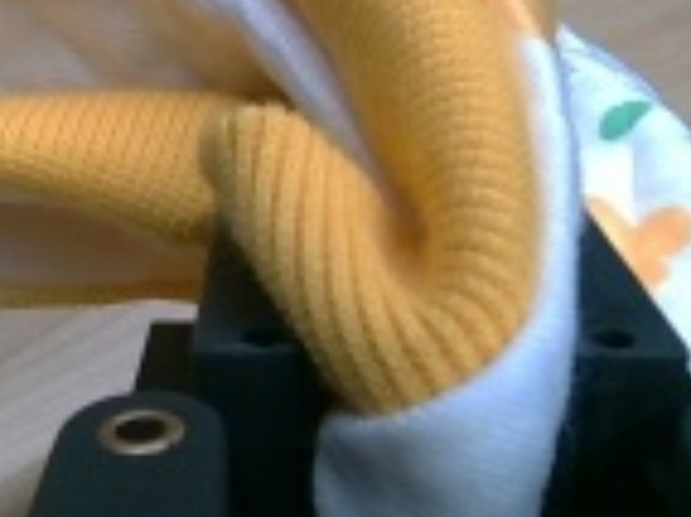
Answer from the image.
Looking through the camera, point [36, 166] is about 9.1cm away.
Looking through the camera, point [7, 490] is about 26.3cm away.
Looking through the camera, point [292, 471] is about 7.9cm away.
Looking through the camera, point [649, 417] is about 7.8cm away.
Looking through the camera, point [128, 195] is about 9.2cm away.
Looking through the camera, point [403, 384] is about 7.2cm away.
